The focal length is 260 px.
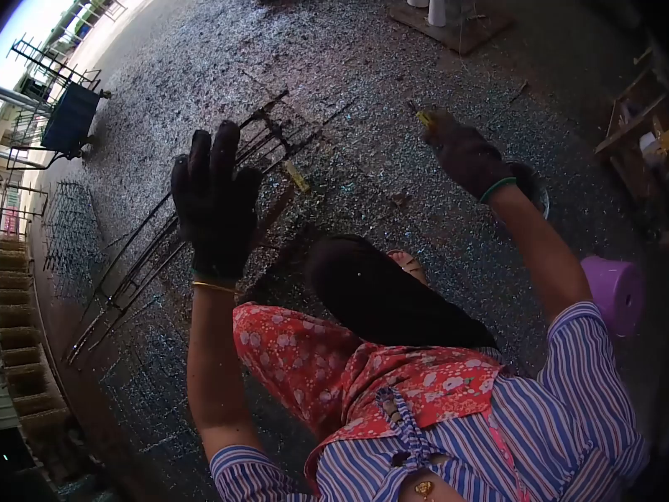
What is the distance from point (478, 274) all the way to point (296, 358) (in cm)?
60.9

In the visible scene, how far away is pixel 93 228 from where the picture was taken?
1113 millimetres

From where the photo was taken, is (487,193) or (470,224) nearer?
(487,193)

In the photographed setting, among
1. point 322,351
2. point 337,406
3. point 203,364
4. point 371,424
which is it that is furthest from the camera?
point 322,351

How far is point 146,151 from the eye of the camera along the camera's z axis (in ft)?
3.555

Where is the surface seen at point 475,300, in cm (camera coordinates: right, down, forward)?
(44.3, 15.4, 70.8)

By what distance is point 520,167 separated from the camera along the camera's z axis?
620 mm

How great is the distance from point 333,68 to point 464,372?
1.089 m

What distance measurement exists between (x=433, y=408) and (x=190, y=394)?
0.888 ft

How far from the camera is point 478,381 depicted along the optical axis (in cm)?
19.0

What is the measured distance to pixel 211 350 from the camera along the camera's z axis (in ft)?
0.821

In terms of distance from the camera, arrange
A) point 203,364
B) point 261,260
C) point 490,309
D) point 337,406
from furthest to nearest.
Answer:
point 261,260 → point 490,309 → point 337,406 → point 203,364

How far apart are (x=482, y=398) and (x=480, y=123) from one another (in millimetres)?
906

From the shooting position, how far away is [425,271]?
2.456 ft

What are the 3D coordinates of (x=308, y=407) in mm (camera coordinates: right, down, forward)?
(-42, 264, 374)

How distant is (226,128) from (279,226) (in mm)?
642

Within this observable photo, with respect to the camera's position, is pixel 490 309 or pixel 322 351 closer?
pixel 322 351

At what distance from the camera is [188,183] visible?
23.1cm

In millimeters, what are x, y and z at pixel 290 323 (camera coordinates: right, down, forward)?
(-78, 130, 444)

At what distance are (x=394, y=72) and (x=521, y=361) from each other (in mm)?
1168

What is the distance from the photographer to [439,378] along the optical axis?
0.229m

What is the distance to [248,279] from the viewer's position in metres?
0.871

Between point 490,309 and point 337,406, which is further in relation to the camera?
point 490,309
